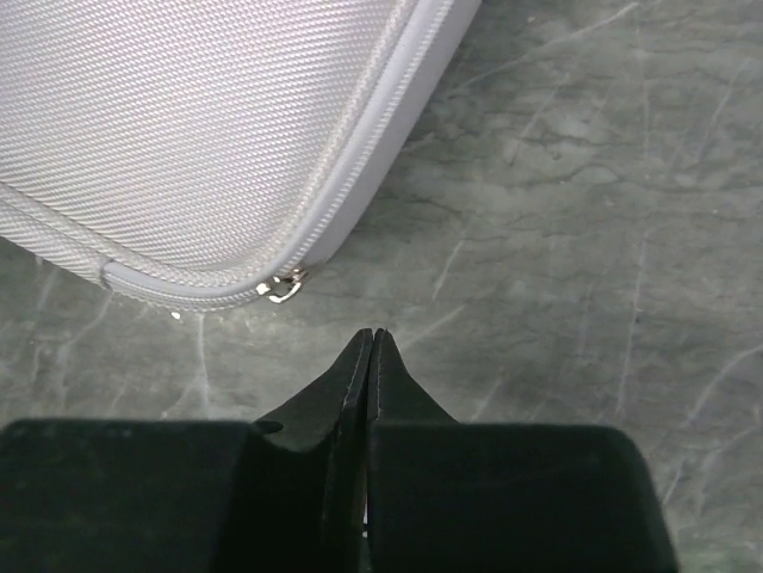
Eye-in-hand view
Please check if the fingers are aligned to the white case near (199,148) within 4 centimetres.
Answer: No.
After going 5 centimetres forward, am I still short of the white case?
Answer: No.
